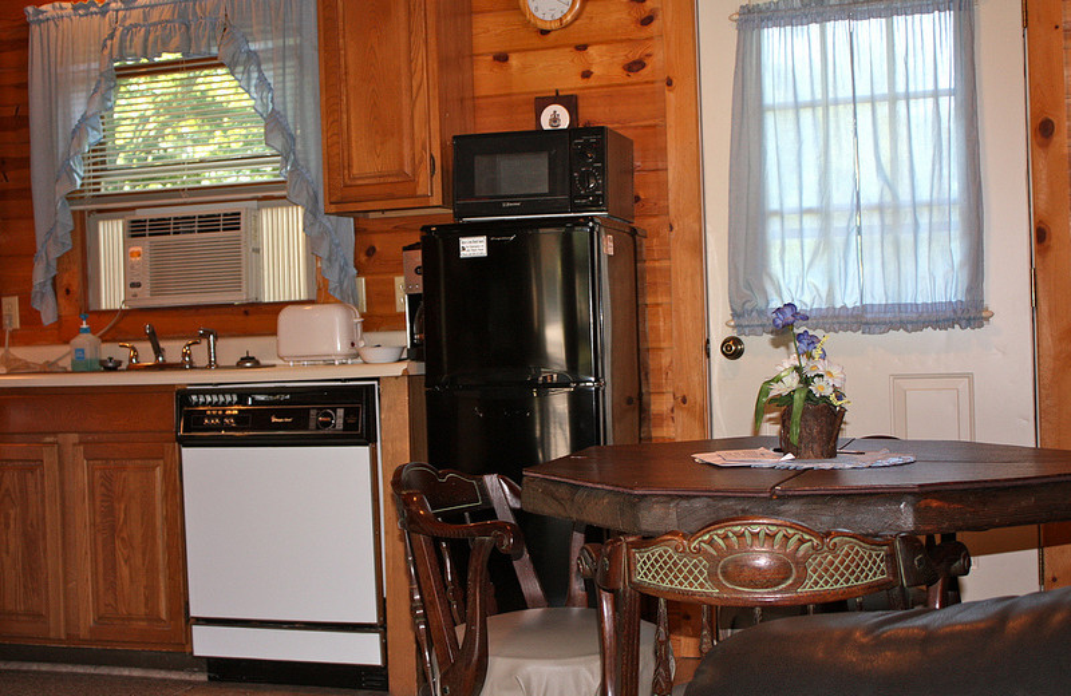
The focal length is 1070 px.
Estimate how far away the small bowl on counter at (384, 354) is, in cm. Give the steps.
Opposite edges: (357, 352), (404, 352)
True span ≈ 15.4 cm
Span in the image = 404 − 357 = 47 px
Depth = focal length × true span / span in the image = 1070 × 15.4 / 47 = 350.6 cm
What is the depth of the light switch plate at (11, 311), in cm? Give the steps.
Opposite edges: (8, 295), (11, 331)
True span ≈ 14.1 cm
Span in the image = √((11 − 8)² + (331 − 295)²) = 36 px
Depth = focal length × true span / span in the image = 1070 × 14.1 / 36 = 419.1 cm
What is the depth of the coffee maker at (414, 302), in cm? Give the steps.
Opposite edges: (411, 244), (416, 361)
True span ≈ 38.6 cm
Span in the image = √((416 − 411)² + (361 − 244)²) = 117 px
Depth = focal length × true span / span in the image = 1070 × 38.6 / 117 = 353.0 cm
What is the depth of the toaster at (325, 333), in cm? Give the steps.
Opposite edges: (276, 333), (362, 333)
True span ≈ 29.2 cm
Span in the image = 362 − 276 = 86 px
Depth = focal length × true span / span in the image = 1070 × 29.2 / 86 = 363.3 cm
